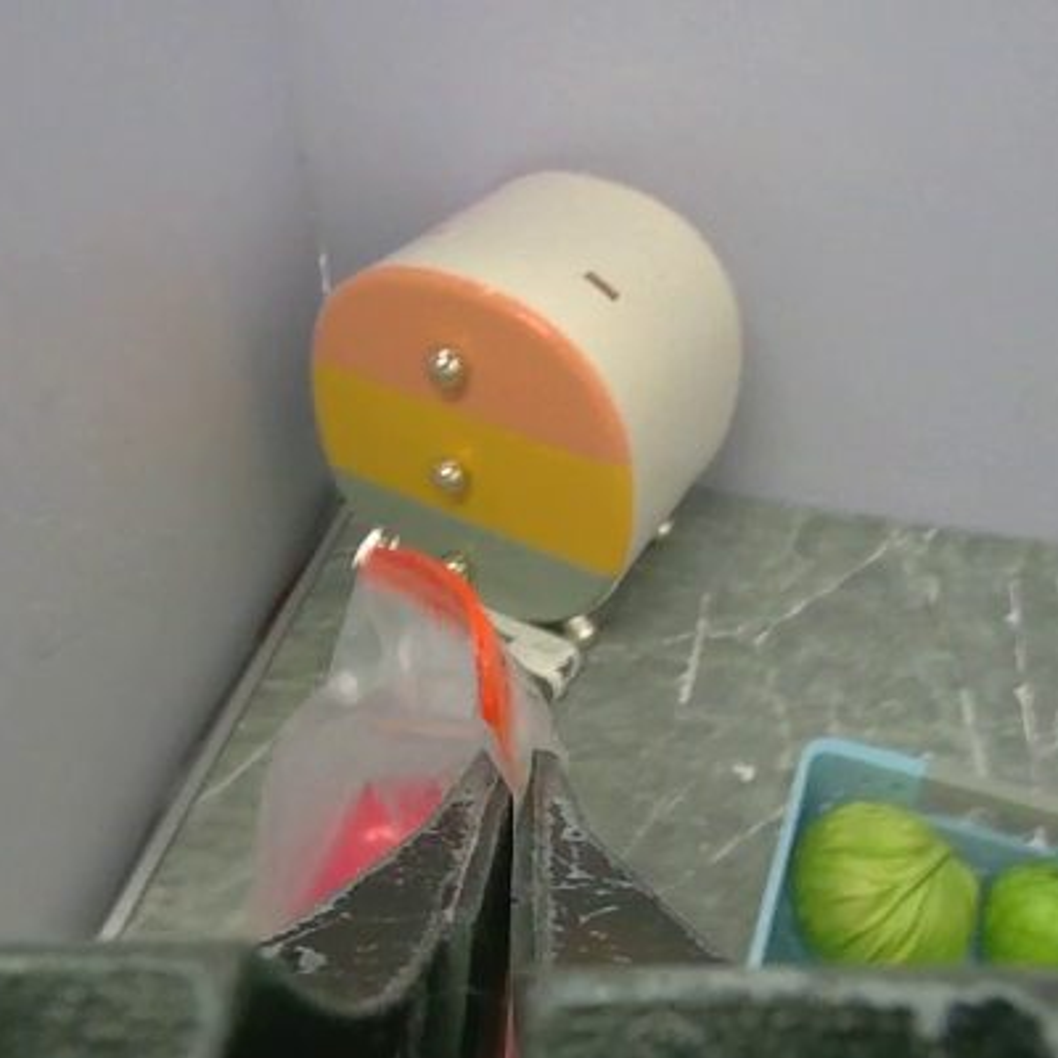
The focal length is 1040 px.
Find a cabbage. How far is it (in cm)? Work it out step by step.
Position in the image: (882, 897)
Endpoints: (794, 883), (977, 883)
Size in the image = 977 - 794 = 183 px
True size ≈ 9.3 cm
Distance from the camera = focal length × true size / size in the image = 1040 × 9.3 / 183 = 52.9 cm
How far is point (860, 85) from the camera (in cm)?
59.2
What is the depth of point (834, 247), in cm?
66.6
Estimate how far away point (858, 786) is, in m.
0.559
